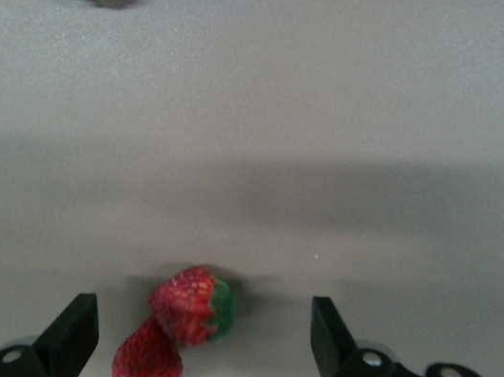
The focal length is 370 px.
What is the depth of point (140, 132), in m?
0.165
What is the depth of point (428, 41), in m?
0.154
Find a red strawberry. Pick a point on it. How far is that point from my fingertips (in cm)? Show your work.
Where the fingertips would meet: at (208, 304), depth: about 16.4 cm
Red strawberry: at (193, 306), depth: about 15.8 cm
Ahead = object depth - fingertip depth = 15.8 - 16.4 = -0.6 cm
Right of the fingertips: about -0.6 cm
Down from the fingertips: about -0.1 cm
Total distance = sqrt(ahead^2 + right^2 + down^2) = sqrt((-0.6)^2 + (-0.6)^2 + (-0.1)^2) = 0.9 cm
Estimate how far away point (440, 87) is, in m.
0.157
